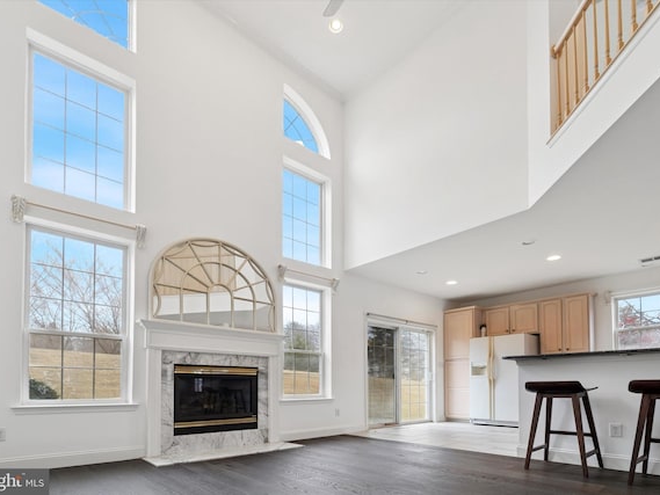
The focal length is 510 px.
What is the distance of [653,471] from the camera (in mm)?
4066

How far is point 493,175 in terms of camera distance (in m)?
5.46

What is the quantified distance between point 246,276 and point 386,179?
243cm

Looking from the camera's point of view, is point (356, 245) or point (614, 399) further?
point (356, 245)

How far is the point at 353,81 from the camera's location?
778 centimetres

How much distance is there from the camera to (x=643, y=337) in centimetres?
745

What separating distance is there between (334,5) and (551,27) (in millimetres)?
2058

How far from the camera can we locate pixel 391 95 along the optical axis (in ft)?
23.9

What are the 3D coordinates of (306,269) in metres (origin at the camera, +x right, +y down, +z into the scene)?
(-0.33, 0.31, 7.20)

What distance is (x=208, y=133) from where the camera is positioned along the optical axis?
6218mm

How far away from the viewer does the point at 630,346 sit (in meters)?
7.58

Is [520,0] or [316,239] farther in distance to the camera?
[316,239]

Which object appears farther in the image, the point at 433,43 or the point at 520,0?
the point at 433,43

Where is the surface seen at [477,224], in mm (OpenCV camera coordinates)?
(1646, -259, 5613)

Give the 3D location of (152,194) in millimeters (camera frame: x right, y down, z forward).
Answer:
(-1940, -584, 5571)

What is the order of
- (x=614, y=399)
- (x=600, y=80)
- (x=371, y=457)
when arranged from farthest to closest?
(x=371, y=457)
(x=614, y=399)
(x=600, y=80)

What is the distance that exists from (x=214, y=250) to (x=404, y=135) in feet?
9.88

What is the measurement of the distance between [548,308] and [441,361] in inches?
88.3

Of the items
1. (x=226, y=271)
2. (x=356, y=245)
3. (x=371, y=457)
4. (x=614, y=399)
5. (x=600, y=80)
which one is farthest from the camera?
(x=356, y=245)

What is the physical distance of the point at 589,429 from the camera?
14.6 ft

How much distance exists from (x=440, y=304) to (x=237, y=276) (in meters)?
5.03

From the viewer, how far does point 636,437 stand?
12.5 ft

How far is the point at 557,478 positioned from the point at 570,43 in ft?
12.2
